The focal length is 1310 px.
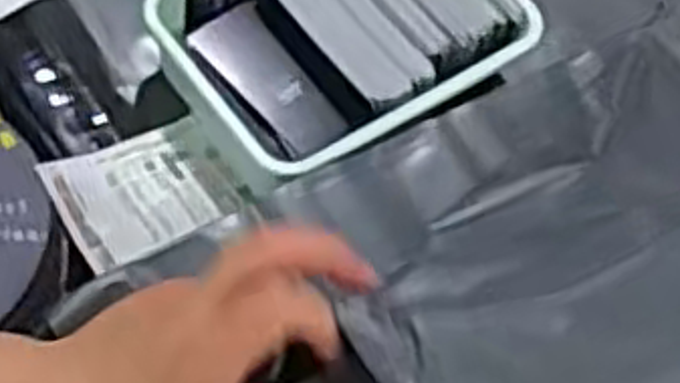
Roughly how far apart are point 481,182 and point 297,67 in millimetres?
118

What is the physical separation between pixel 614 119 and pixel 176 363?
0.25 meters

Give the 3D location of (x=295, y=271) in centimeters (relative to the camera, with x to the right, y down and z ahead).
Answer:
(-1.6, 2.9, 47.8)

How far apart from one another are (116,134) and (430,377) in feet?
0.81

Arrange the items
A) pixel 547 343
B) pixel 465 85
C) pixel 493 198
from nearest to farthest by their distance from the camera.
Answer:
pixel 547 343 → pixel 493 198 → pixel 465 85

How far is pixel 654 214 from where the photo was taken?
52.8cm

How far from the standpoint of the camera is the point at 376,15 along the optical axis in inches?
25.98

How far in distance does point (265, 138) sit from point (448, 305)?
17.2 centimetres

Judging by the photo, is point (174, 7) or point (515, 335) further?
point (174, 7)

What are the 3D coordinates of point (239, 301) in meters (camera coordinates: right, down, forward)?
(-0.036, 0.039, 0.470)

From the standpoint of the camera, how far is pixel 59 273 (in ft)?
1.83

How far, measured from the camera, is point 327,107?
640 mm

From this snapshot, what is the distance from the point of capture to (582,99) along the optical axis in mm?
628

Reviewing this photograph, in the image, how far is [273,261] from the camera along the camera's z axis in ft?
1.57

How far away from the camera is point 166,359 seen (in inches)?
18.43

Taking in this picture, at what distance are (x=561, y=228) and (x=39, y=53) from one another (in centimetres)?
28.0

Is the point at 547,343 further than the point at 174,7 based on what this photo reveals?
No

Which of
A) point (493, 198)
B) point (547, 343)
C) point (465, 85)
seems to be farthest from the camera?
point (465, 85)

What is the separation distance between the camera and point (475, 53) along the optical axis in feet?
2.15

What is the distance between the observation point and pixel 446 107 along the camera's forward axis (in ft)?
2.07

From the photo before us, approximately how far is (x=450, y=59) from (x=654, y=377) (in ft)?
0.76

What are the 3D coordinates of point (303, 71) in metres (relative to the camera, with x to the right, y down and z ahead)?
(-0.018, -0.059, 0.649)
